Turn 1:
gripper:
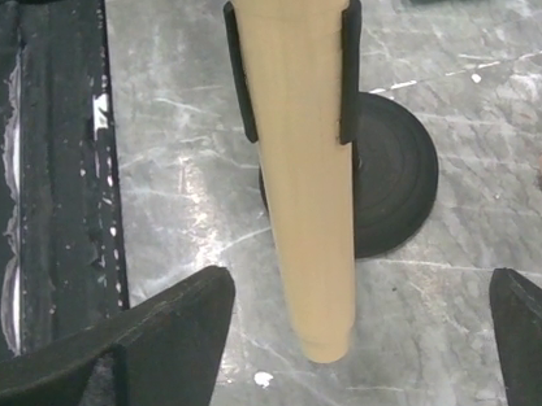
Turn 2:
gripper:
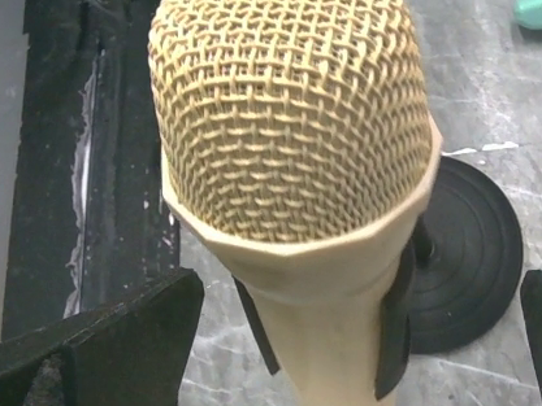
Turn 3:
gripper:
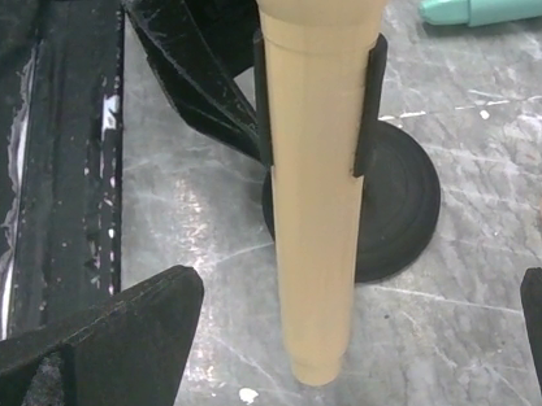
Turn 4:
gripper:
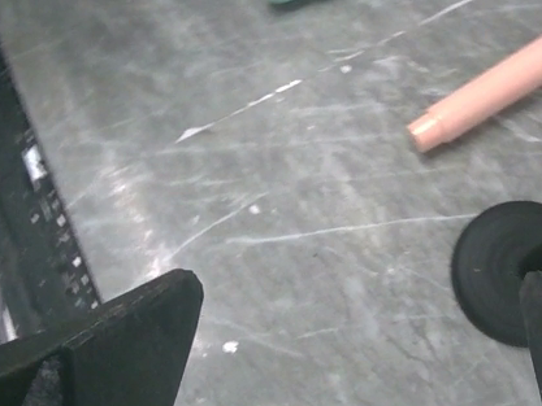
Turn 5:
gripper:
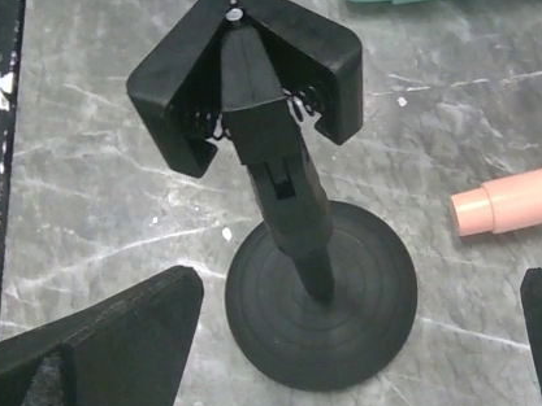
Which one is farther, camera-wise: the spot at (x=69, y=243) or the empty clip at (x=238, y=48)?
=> spot at (x=69, y=243)
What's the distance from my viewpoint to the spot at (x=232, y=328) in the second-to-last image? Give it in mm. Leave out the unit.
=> 431
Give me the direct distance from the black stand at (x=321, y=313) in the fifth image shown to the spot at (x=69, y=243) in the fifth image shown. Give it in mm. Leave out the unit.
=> 162
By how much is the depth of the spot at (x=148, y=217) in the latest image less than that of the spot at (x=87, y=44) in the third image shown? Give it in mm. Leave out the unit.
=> 96
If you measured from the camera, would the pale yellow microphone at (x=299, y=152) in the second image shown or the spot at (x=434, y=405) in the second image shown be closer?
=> pale yellow microphone at (x=299, y=152) in the second image shown
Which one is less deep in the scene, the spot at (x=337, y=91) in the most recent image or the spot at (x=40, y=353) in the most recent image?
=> spot at (x=40, y=353) in the most recent image
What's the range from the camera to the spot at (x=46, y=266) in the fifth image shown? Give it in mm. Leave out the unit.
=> 365
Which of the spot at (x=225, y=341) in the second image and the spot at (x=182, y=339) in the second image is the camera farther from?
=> spot at (x=225, y=341) in the second image
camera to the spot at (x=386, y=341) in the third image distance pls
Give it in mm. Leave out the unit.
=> 328
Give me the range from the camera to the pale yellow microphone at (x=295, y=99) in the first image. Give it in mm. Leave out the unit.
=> 176
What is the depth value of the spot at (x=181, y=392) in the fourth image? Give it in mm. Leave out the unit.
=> 425
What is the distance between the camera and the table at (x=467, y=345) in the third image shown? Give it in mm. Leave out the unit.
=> 318
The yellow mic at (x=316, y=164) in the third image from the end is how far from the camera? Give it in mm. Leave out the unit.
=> 186
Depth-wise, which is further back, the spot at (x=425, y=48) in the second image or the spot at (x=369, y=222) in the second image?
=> spot at (x=425, y=48) in the second image
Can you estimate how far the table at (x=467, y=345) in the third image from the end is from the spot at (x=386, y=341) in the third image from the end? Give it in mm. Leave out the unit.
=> 48
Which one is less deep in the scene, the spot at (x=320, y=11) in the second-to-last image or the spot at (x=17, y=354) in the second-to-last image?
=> spot at (x=17, y=354) in the second-to-last image
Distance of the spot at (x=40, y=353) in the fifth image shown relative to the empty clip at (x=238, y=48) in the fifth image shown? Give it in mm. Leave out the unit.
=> 75
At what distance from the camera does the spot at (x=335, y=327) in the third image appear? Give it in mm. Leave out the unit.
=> 245
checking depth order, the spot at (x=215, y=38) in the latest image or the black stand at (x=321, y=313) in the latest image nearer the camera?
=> spot at (x=215, y=38) in the latest image
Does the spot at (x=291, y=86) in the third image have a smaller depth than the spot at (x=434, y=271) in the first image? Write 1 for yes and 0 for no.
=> 1
